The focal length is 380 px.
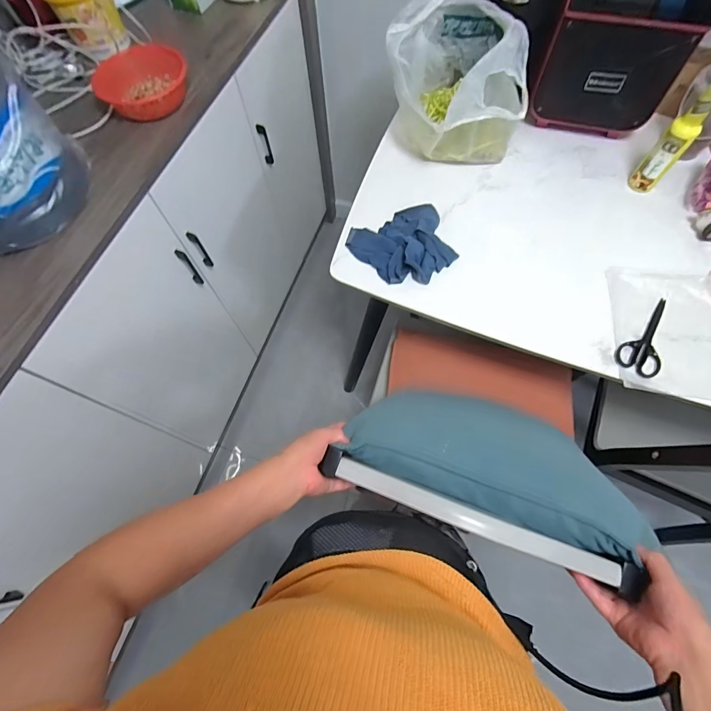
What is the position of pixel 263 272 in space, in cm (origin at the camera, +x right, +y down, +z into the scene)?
(-31.1, -28.1, 129.6)

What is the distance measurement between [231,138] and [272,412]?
2.906 feet

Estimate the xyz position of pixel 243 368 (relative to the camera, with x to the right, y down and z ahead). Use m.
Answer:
(-0.389, 0.046, 1.327)

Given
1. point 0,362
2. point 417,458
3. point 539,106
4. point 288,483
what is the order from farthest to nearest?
point 539,106, point 0,362, point 417,458, point 288,483

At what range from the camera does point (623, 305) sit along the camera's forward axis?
721 millimetres

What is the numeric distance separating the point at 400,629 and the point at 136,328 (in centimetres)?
77.1

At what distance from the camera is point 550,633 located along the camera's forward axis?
1.369m

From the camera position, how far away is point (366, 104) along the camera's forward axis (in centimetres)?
151.0

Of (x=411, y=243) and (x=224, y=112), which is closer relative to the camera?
(x=411, y=243)

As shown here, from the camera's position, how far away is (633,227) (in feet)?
2.681

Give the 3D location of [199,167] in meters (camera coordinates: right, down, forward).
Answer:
(-0.343, -0.414, 0.842)

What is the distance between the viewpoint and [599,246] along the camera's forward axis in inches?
31.21

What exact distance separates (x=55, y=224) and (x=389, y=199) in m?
0.630

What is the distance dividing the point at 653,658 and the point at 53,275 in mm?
926

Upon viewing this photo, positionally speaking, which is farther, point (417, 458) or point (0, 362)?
point (0, 362)

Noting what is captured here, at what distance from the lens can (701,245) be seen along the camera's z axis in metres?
0.774

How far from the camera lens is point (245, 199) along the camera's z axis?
1.060m

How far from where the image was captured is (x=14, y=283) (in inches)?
23.96

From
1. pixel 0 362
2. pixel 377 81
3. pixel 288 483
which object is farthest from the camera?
pixel 377 81

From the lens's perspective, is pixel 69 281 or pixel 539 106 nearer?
pixel 69 281

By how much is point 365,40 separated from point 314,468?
1.553 m

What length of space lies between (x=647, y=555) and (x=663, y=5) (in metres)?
0.901

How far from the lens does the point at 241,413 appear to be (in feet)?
4.657
